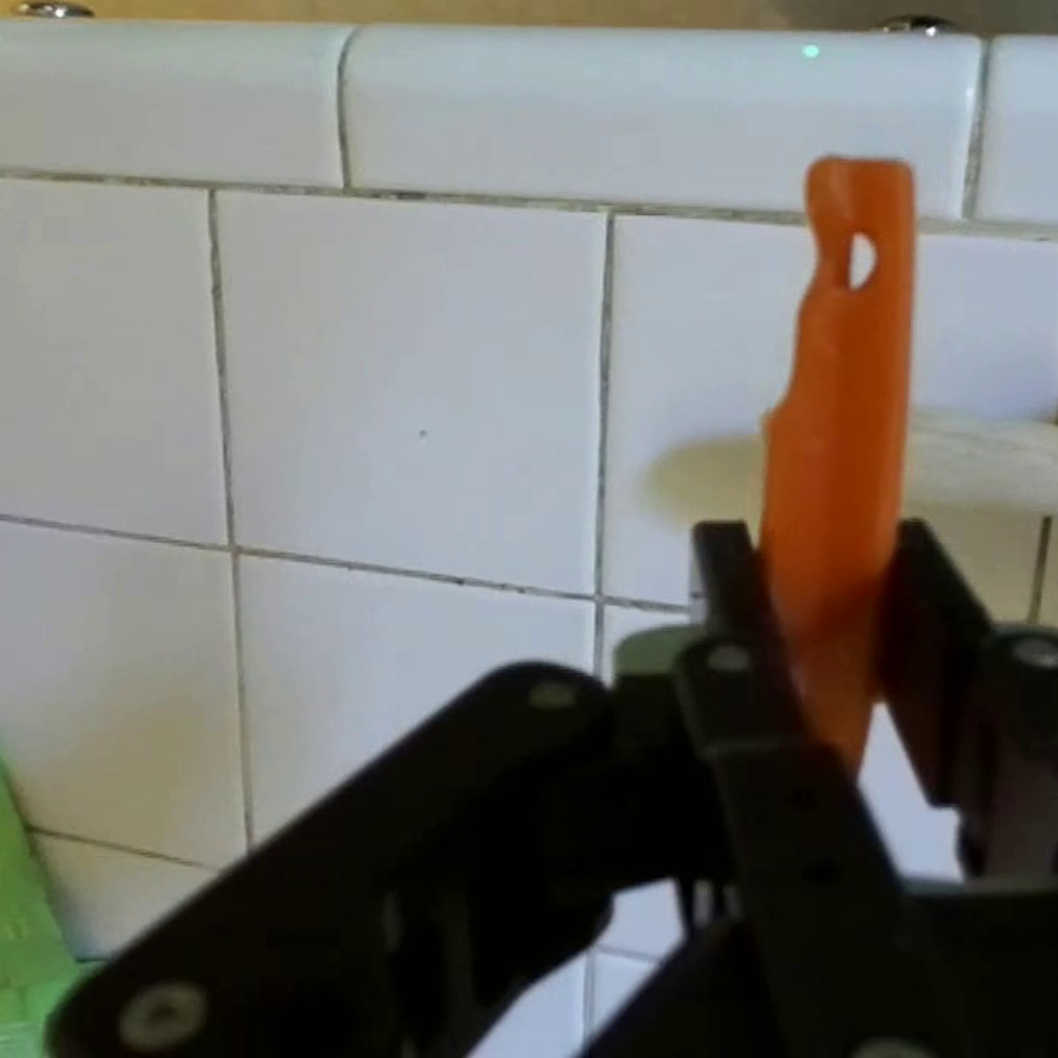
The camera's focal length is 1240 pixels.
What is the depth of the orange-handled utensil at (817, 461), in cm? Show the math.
Actual size: about 1.7 cm
Edge pixels: (767, 457), (900, 469)
Apparent size = sqrt((900 - 767)^2 + (469 - 457)^2) = 134 px
Distance from the camera = focal length * actual size / apparent size = 1240 * 1.7 / 134 = 15.7 cm
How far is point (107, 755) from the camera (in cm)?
40.3
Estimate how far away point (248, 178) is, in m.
0.335
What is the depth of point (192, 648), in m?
0.382
